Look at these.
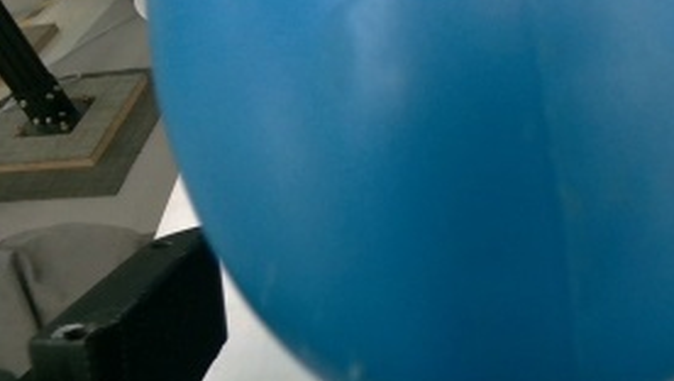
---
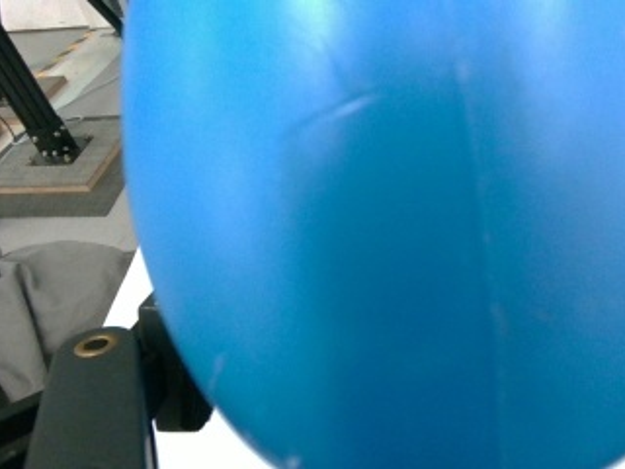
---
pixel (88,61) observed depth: 7 ft
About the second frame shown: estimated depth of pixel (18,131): 6 ft
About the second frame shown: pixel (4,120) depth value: 6 ft
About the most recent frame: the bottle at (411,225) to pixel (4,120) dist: 7 ft
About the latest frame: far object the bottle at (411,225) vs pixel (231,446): pixel (231,446)
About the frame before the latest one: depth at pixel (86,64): 6 ft
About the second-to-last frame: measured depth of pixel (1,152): 5 ft
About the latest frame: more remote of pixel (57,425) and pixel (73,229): pixel (73,229)
